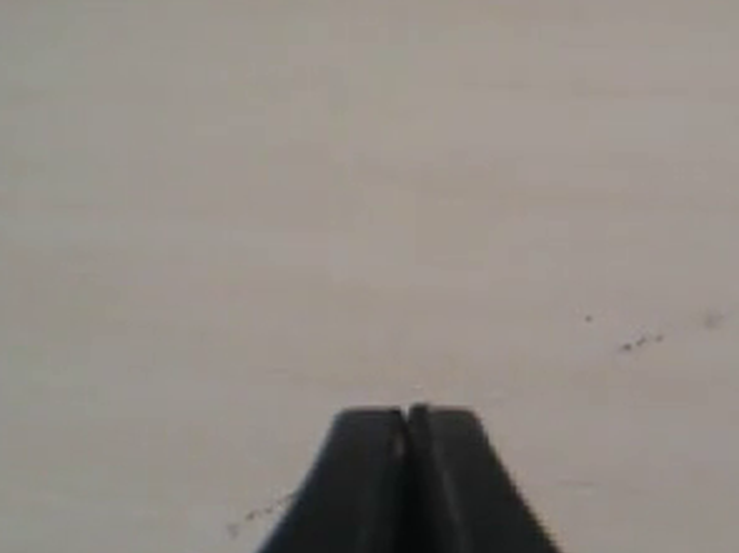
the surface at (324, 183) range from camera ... 450 mm
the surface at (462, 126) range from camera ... 471 mm
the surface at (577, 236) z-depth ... 414 mm
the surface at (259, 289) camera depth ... 407 mm
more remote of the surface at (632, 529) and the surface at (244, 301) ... the surface at (244, 301)
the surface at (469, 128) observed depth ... 469 mm
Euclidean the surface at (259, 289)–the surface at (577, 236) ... 108 mm
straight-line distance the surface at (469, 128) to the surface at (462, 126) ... 4 mm
